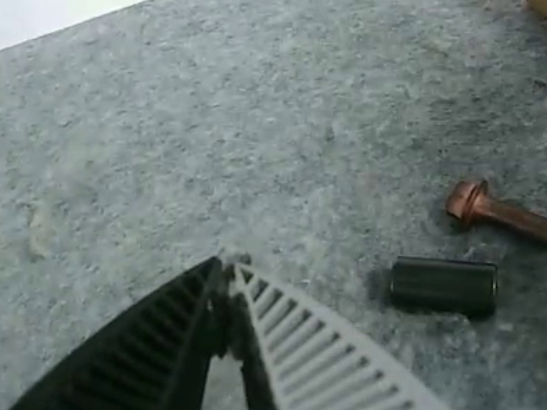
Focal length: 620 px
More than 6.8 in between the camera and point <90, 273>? Yes.
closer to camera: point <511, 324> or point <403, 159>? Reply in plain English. point <511, 324>
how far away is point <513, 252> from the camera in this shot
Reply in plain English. 8.9 in or so.
